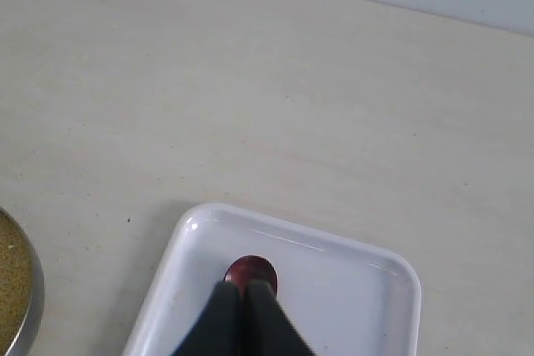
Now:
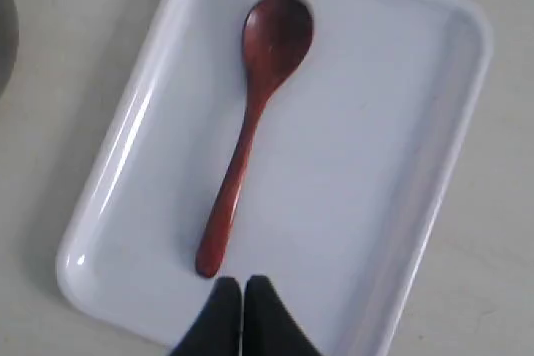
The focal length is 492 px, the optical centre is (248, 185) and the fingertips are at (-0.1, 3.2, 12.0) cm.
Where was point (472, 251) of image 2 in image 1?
out of view
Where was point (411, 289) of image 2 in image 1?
out of view
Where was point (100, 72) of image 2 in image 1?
[105, 333]
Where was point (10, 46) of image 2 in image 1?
[37, 317]
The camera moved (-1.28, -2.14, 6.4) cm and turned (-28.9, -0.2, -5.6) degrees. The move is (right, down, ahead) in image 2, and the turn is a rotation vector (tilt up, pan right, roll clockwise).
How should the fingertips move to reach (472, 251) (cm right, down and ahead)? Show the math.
In image 1: out of view, so can't triangulate
Depth by eye ≈ 30.8 cm
Right of the camera = (x − centre x) × depth / focal length = (472 − 248) × 30.8 / 492 = 14.0 cm
Down from the camera = (y − centre y) × depth / focal length = (251 − 185) × 30.8 / 492 = 4.1 cm
From the fingertips = (right, down, depth) − fingertips = (14.0, 4.1, 30.8) − (-0.1, 3.2, 12.0) = (14.1, 0.9, 18.8) cm
Is that point where the fingertips would close? no
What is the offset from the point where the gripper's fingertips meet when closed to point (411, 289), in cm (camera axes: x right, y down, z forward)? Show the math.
In image 1: out of view, so can't triangulate
Depth by eye ≈ 30.3 cm
Right of the camera = (x − centre x) × depth / focal length = (411 − 248) × 30.3 / 492 = 10.0 cm
Down from the camera = (y − centre y) × depth / focal length = (289 − 185) × 30.3 / 492 = 6.4 cm
From the fingertips = (right, down, depth) − fingertips = (10.0, 6.4, 30.3) − (-0.1, 3.2, 12.0) = (10.1, 3.2, 18.3) cm
Is that point where the fingertips would close? no
